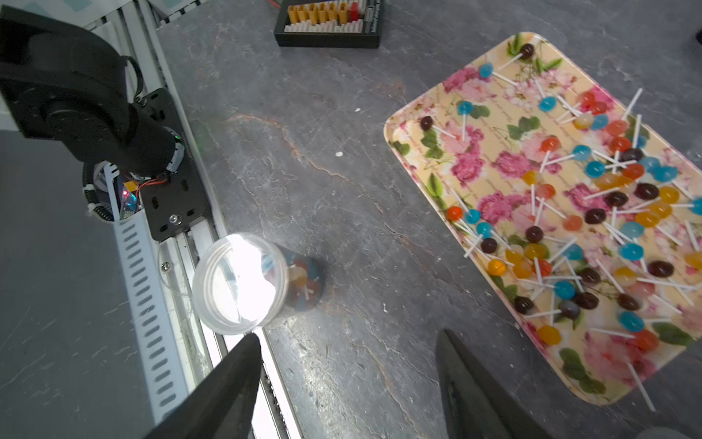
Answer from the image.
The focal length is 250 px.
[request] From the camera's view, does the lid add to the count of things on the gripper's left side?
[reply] yes
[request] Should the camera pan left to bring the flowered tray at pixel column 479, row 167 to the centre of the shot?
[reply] no
